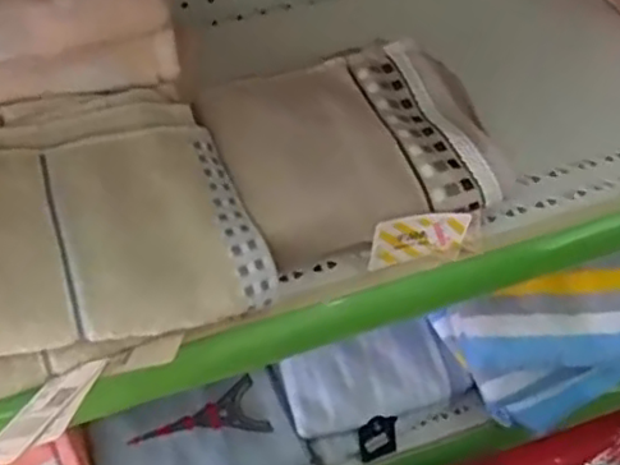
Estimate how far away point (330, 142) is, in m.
0.522
